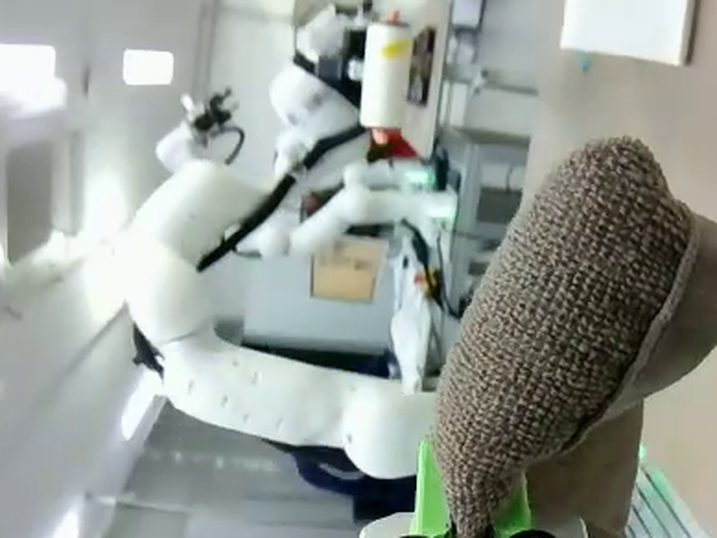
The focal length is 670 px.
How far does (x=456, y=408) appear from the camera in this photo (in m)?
0.116

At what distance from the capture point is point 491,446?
0.111 m

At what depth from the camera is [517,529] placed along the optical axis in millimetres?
107

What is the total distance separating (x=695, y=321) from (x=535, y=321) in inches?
1.13

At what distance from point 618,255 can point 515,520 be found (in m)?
0.049

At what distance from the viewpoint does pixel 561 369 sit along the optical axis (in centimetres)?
10.5

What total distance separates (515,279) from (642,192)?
26mm

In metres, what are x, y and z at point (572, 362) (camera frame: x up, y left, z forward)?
(-0.015, -0.034, 0.105)

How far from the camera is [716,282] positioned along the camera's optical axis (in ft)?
0.345

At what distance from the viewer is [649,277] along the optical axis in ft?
0.330

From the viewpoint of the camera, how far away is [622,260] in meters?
0.101

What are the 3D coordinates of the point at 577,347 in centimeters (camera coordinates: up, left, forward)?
(-1.3, -3.5, 10.4)

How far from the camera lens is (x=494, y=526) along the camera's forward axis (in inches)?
4.35

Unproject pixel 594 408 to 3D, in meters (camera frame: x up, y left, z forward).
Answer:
(-0.023, -0.039, 0.106)

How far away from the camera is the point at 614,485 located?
0.132 meters
